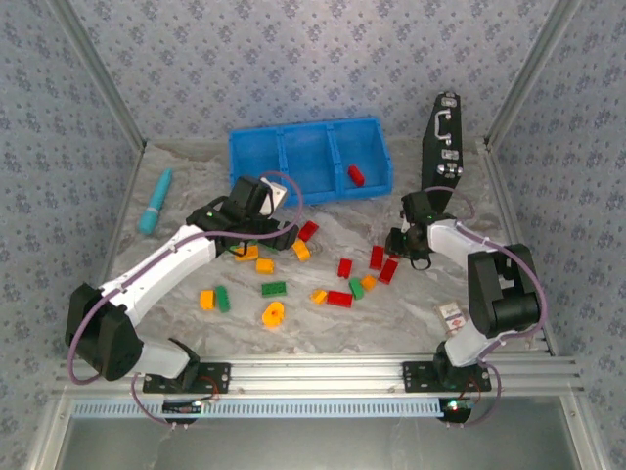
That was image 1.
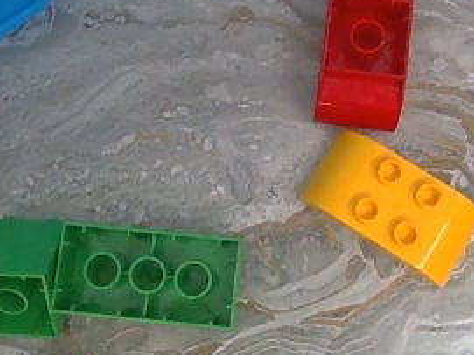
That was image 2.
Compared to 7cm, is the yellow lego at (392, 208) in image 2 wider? no
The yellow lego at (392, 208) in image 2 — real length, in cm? around 6.2cm
